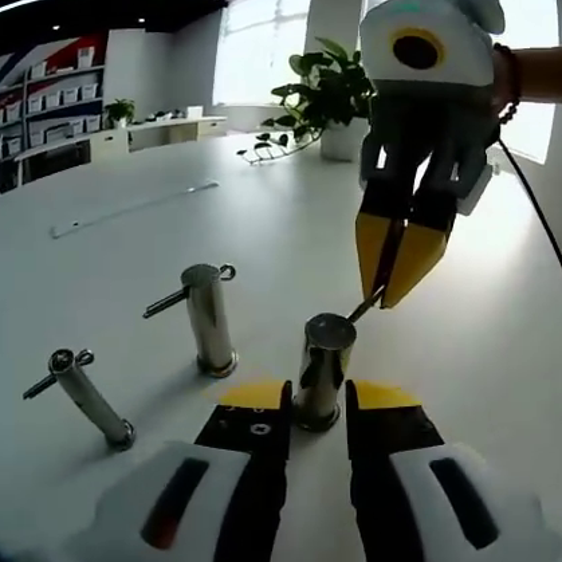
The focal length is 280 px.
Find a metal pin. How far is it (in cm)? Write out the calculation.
Position in the image: (330, 334)
Endpoints: (301, 369), (344, 375)
Apparent span = √((344 − 301)² + (375 − 369)²) = 43 px
Physical span ≈ 1.7 cm
Depth = focal length × physical span ÷ apparent span = 280 × 1.7 ÷ 43 = 11.1 cm
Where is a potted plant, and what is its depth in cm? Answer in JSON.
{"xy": [325, 106], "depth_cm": 63.5}
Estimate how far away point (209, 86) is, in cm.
361.4
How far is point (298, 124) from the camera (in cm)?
65.6
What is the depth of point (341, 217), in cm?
37.9
